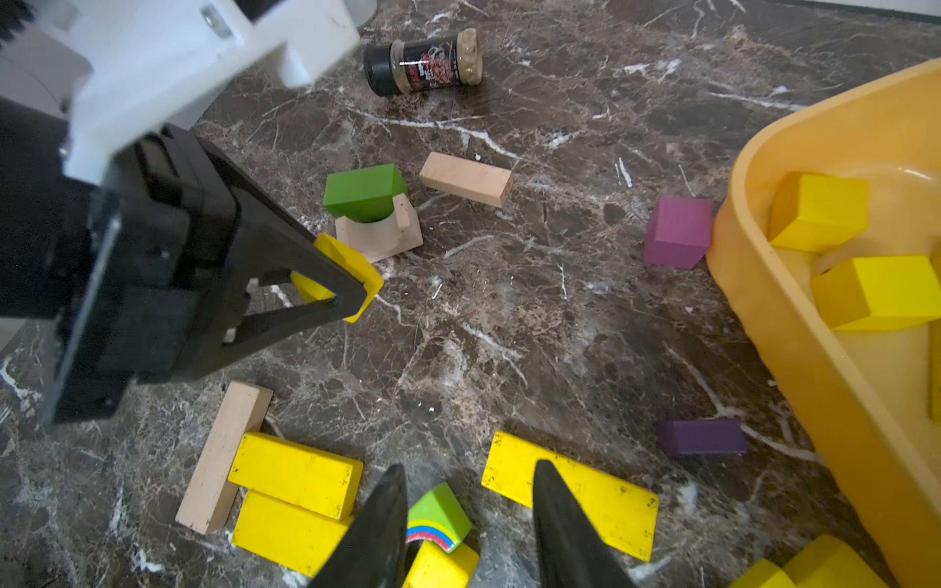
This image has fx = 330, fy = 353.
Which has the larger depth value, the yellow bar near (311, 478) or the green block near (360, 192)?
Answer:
The green block.
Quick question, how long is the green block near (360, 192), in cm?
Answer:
Roughly 6.8 cm.
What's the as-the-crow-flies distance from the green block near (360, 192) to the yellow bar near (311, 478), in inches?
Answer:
Roughly 7.6 in.
